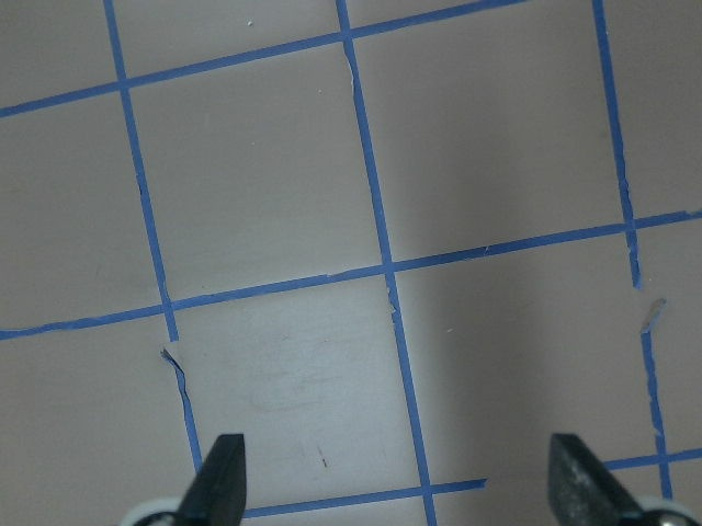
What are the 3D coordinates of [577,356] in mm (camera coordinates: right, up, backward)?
(226, -93, -514)

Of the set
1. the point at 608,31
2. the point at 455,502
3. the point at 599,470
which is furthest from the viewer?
the point at 455,502

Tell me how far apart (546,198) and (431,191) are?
0.372 ft

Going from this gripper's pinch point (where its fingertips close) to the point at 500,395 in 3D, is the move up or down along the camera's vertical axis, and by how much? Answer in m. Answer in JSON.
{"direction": "down", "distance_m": 0.077}

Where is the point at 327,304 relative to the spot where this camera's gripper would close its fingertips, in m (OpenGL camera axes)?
(-0.040, 0.017, -0.370)

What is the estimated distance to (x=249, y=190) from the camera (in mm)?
528

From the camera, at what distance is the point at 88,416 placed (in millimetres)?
562

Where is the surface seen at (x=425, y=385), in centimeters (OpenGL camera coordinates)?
(7.4, -12.5, -52.9)

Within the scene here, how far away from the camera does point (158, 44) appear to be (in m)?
0.523

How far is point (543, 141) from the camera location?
500 millimetres

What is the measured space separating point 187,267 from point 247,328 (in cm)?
9.1

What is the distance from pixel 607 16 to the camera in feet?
1.596

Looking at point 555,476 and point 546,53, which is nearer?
point 555,476

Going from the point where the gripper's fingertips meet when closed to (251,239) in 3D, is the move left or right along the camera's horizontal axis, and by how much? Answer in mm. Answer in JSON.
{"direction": "left", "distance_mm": 119}

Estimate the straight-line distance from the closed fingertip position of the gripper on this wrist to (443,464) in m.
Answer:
0.412

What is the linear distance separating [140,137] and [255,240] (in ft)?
0.530

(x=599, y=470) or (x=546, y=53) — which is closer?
(x=599, y=470)

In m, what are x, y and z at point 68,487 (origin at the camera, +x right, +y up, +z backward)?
(-0.322, -0.251, -0.571)

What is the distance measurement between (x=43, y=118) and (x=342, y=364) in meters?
0.411

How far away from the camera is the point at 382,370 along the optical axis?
53.2cm

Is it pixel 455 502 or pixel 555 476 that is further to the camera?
pixel 455 502

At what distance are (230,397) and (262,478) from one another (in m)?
0.095

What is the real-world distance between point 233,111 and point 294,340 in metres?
0.246

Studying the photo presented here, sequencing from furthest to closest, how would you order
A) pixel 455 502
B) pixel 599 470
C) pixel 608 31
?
pixel 455 502 → pixel 608 31 → pixel 599 470

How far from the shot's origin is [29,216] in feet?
1.802

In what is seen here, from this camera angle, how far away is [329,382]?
53.8cm

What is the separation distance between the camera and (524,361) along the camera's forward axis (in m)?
0.519
